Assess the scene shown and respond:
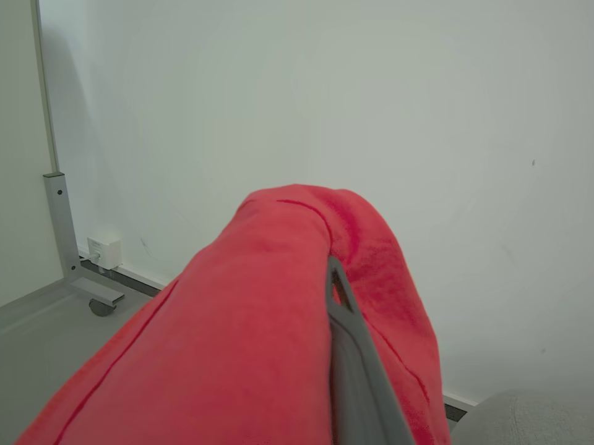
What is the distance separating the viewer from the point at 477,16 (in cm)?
45.0

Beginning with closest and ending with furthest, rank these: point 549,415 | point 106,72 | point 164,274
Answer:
point 549,415, point 106,72, point 164,274

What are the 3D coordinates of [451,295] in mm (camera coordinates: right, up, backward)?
(313, -147, -576)

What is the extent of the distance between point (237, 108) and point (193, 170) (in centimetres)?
19.5

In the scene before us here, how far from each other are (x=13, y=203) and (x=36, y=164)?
104 millimetres

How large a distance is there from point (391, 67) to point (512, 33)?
0.600 ft

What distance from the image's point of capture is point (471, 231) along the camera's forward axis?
1.740ft

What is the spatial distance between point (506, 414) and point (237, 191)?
640 mm

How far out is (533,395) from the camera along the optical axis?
13.42 inches

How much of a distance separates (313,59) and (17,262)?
831 millimetres

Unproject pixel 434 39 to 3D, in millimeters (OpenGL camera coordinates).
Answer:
(220, 295, -484)

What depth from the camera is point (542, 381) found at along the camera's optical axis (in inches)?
21.27

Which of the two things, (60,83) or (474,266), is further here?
(60,83)

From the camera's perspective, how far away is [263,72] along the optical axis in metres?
0.62

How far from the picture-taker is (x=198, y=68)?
67.9 centimetres

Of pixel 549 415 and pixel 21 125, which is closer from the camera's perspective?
pixel 549 415

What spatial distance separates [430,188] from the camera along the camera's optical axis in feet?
1.78

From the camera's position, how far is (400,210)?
0.58 m

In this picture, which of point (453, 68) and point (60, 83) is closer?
point (453, 68)

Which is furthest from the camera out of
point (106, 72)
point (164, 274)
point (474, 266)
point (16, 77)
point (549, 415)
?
point (164, 274)

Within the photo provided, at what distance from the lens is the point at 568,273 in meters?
0.48

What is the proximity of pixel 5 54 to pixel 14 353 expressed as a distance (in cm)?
66.5

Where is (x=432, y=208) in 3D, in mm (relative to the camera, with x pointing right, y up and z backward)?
(253, 27, -551)
